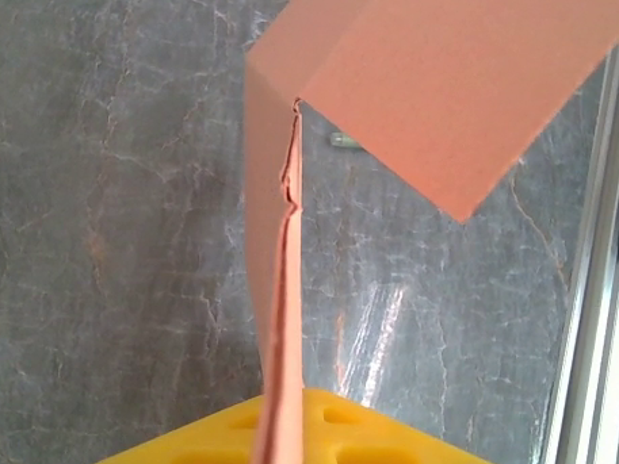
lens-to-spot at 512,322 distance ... 431 mm
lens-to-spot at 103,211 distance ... 327 mm
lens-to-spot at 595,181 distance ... 507 mm
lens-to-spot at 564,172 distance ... 494 mm
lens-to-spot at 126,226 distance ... 331 mm
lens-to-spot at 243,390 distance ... 335 mm
